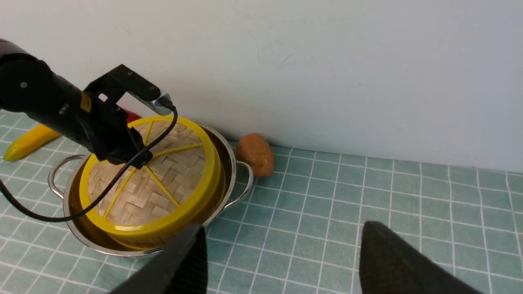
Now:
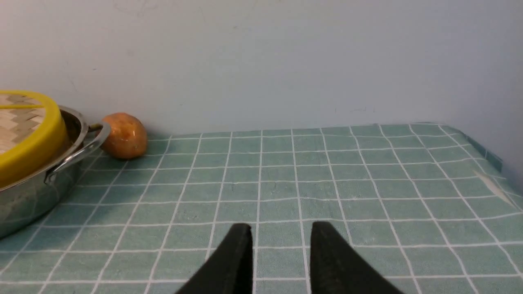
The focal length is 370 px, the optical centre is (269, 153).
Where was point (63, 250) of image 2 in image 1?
[224, 264]
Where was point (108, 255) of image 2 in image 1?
[252, 275]
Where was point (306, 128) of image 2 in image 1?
[407, 161]
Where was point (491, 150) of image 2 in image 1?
out of view
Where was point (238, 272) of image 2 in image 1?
on the gripper
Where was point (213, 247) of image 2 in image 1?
[320, 287]
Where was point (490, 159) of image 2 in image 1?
out of view
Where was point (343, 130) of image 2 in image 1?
[441, 171]
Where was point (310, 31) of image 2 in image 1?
[430, 98]
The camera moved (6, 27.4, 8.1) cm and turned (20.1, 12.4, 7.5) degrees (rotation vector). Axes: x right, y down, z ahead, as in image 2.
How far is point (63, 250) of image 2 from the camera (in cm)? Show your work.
Same point in image 1: (224, 264)
Lens distortion: small
Corrected for the turn = (224, 264) rotated by (-20.1, -12.4, -7.5) degrees = (149, 455)
Parallax in y = 455 - 250 = 205 px
Pixels from centre = 455 - 153 = 302 px
Depth = (focal length * move down - pixels from centre * move ahead) / parallax = (370 * 27.4 - 302 * 8.1) / 205 = (10138 - 2446.2) / 205 = 7691.8 / 205 = 37.5 cm
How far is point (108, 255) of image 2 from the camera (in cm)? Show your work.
Same point in image 1: (252, 275)
Lens distortion: small
Corrected for the turn = (252, 275) rotated by (-20.1, -12.4, -7.5) degrees = (187, 461)
Parallax in y = 461 - 255 = 206 px
Pixels from centre = 461 - 153 = 308 px
Depth = (focal length * move down - pixels from centre * move ahead) / parallax = (370 * 27.4 - 308 * 8.1) / 206 = (10138 - 2494.8) / 206 = 7643.2 / 206 = 37.1 cm
